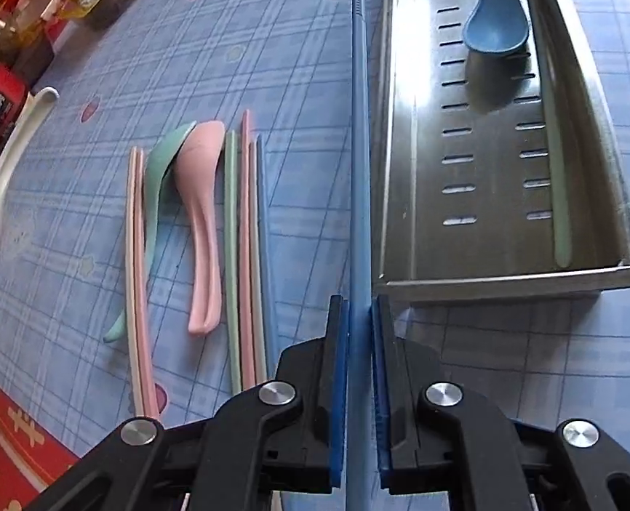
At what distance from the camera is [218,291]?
8.96 inches

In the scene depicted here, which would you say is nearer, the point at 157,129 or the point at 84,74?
the point at 157,129

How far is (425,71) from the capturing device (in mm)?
229

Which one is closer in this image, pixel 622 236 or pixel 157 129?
pixel 622 236

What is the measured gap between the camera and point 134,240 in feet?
0.832

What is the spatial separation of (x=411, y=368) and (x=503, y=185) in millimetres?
131

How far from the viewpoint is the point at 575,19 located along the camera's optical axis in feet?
0.511

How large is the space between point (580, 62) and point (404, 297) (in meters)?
0.121

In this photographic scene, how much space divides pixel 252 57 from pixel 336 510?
0.949ft

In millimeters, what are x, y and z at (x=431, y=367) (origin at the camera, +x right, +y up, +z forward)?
(24, -24, 89)

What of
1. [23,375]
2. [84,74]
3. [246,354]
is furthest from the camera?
[84,74]

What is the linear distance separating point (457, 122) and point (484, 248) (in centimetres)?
6.9

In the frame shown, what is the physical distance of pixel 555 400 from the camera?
0.150 metres

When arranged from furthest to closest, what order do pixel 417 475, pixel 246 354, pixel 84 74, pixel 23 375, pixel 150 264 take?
pixel 84 74, pixel 23 375, pixel 150 264, pixel 246 354, pixel 417 475

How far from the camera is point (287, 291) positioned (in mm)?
219

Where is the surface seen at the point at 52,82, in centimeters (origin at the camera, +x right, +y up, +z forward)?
(-34.0, 20.4, 46.7)

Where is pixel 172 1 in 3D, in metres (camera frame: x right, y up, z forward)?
(-0.159, 0.262, 0.402)

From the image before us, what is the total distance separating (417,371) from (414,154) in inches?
5.82

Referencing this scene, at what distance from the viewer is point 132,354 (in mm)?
227

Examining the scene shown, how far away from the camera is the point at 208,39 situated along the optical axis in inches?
13.27

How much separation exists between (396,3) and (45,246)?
0.326m

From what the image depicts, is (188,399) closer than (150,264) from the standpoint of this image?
Yes

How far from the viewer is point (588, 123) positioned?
15.1cm
